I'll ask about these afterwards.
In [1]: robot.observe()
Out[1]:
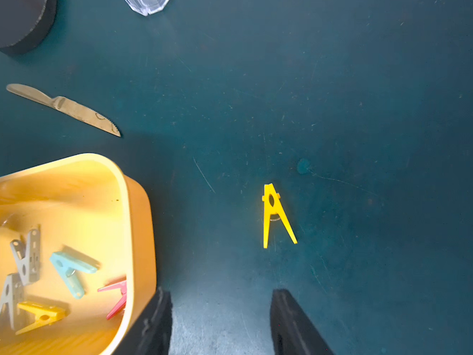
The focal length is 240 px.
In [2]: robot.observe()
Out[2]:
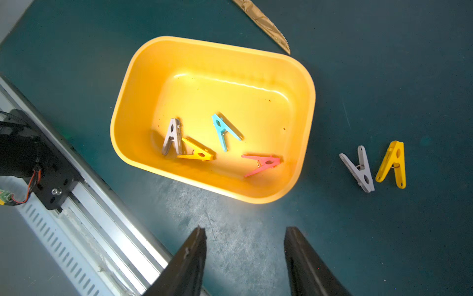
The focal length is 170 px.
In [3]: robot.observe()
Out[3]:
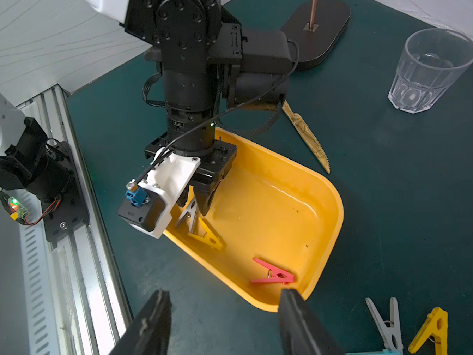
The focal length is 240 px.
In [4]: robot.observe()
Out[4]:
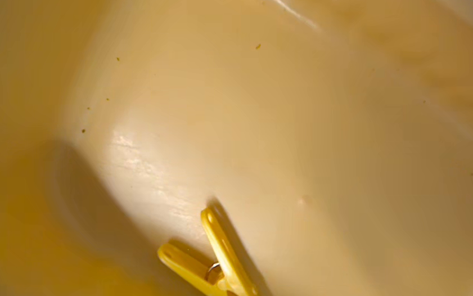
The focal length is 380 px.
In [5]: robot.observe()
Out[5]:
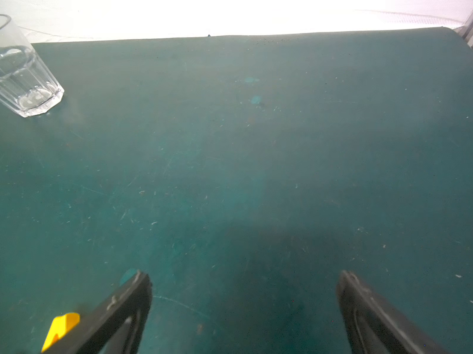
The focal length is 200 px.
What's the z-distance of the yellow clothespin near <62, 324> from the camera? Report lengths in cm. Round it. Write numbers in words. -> Thirteen centimetres
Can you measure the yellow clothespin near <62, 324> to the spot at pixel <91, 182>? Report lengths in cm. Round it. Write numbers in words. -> Twelve centimetres
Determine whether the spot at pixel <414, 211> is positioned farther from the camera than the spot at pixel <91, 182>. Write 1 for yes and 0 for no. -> 0
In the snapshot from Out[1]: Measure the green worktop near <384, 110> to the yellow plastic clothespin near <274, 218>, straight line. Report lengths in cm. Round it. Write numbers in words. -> Fifteen centimetres
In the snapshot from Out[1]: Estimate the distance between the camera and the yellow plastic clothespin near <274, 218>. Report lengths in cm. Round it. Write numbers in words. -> Twenty-four centimetres
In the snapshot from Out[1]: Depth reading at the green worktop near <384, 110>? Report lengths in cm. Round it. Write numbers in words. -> Twenty-six centimetres
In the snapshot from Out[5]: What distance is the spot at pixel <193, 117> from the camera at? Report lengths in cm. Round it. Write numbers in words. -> Twenty-six centimetres
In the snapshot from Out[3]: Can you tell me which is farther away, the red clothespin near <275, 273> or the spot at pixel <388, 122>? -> The spot at pixel <388, 122>
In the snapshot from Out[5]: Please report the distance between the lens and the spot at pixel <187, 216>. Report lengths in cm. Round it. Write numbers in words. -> Eighteen centimetres
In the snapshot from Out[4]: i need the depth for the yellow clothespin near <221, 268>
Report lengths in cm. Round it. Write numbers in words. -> Eighteen centimetres
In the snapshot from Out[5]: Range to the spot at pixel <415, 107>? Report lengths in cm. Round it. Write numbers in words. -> Twenty-four centimetres
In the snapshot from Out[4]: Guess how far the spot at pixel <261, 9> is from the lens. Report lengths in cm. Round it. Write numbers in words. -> Seventeen centimetres
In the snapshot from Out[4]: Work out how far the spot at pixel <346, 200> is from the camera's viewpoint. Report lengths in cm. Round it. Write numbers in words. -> Eighteen centimetres
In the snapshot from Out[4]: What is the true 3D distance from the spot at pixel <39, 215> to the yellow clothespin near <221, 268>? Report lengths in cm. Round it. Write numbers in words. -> Eight centimetres
